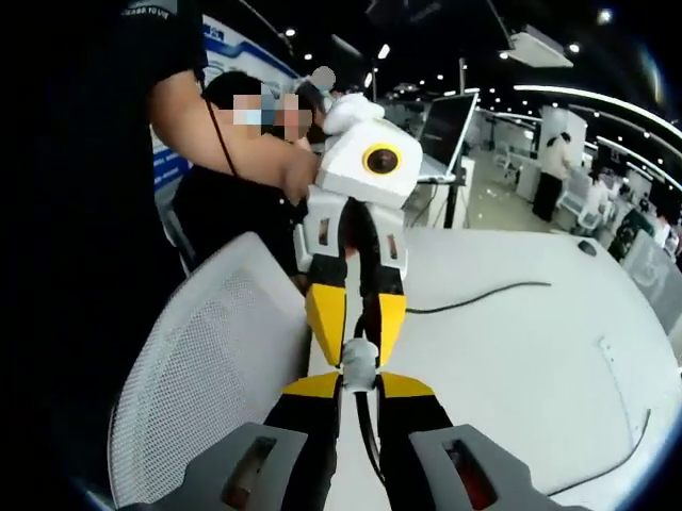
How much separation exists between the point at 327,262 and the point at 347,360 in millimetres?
62

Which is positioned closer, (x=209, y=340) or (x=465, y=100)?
(x=209, y=340)

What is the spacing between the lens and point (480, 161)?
411.0cm

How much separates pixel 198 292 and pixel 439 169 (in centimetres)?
58.9

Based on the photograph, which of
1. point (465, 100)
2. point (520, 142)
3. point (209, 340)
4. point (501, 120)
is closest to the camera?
point (209, 340)

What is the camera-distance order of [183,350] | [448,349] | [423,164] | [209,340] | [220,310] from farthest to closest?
1. [423,164]
2. [448,349]
3. [220,310]
4. [209,340]
5. [183,350]

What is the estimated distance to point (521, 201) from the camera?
290.9 cm

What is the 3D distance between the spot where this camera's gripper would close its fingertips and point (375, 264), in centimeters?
7.0

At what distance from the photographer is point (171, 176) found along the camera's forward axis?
103.6cm

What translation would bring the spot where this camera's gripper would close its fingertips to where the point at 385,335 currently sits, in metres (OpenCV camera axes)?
(0.017, -0.017, 0.009)

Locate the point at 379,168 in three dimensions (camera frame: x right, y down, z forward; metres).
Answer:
(0.021, -0.068, 0.150)

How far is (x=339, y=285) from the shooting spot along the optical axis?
0.139 metres

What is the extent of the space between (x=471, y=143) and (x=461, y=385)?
17.869 ft

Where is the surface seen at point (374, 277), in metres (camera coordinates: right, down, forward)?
(0.016, 0.009, 0.153)

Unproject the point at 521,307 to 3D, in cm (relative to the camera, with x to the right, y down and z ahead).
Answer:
(33.2, 8.3, 34.2)

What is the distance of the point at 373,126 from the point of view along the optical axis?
0.428 feet

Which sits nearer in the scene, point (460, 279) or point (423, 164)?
point (460, 279)

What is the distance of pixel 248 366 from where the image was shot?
0.776ft

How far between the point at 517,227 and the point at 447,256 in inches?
99.48

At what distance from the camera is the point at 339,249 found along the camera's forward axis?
152 mm

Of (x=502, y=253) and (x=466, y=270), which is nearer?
(x=466, y=270)

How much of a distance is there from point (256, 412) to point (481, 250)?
0.569 meters

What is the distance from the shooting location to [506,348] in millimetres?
278

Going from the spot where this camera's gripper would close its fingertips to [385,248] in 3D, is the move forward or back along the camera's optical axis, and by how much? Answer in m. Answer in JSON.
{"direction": "forward", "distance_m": 0.037}

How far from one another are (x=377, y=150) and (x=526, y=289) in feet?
1.491

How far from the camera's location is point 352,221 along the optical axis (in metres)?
0.184

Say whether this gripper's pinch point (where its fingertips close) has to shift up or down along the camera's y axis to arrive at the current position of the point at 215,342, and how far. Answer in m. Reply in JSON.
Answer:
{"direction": "down", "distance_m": 0.027}
